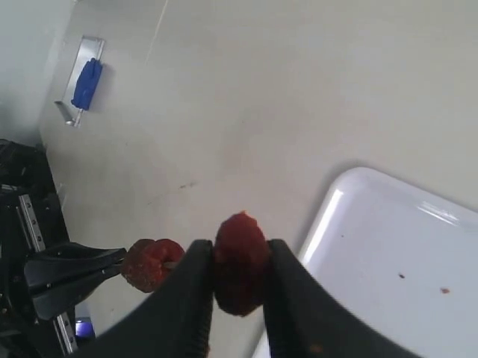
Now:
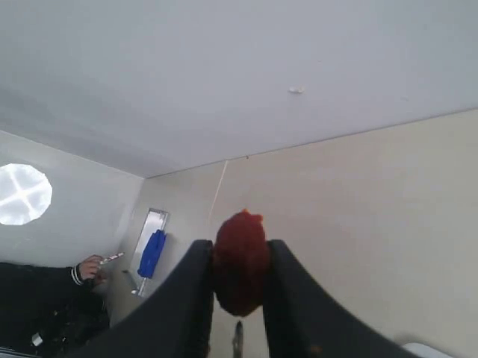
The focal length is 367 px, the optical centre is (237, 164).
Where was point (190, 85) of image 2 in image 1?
out of view
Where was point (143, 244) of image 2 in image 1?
[77, 73]
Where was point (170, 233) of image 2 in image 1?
[107, 64]
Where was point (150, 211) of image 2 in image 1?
[84, 38]
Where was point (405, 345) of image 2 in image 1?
[348, 169]
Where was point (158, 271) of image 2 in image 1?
[95, 103]
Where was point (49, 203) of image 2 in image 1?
out of view
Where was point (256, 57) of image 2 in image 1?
out of view
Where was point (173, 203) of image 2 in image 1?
[110, 30]
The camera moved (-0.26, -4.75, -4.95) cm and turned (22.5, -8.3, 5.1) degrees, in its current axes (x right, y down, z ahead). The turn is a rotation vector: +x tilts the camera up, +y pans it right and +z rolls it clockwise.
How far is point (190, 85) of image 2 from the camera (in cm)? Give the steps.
Match in image 1: out of view, so can't triangulate
Depth ≈ 51.7 cm
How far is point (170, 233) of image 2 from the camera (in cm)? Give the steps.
Match in image 1: (107, 64)
Lens distortion: small
With the camera's turn undone = (107, 64) rotated by (-22.5, 8.3, -5.1) degrees = (165, 221)
Shift in y = 221 - 233 = -12 px
Pixels from centre = 221 - 164 = 57 px
Depth = (focal length × move down - pixels from centre × move ahead) / shift = (367 × (-4.75) - 57 × (-4.95)) / (-12) = (-1743.25 - (-282.15)) / (-12) = -1461.1 / (-12) = 121.8 cm
